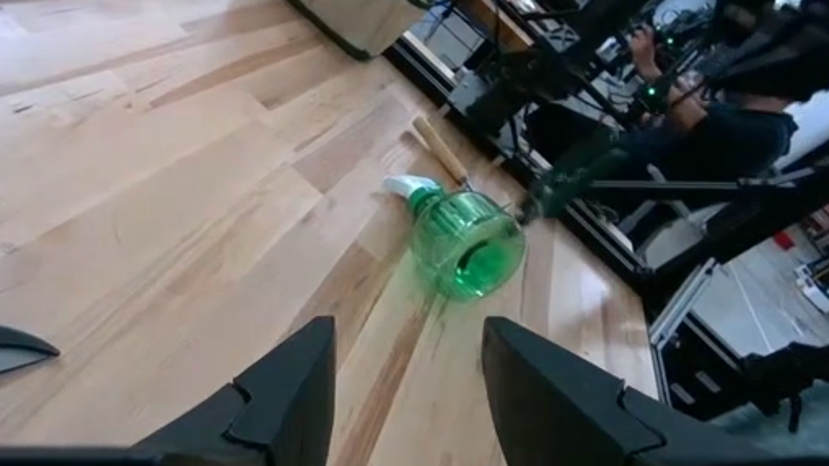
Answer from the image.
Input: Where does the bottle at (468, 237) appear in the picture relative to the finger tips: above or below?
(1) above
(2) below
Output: 1
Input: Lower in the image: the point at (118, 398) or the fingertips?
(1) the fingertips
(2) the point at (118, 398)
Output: 2
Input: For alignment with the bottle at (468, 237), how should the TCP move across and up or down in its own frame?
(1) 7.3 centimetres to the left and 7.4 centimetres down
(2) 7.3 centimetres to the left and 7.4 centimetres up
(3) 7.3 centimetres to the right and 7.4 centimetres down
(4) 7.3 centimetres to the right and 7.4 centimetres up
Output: 3
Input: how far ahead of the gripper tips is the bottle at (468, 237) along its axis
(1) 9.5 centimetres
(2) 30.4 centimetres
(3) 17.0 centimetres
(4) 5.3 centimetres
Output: 2
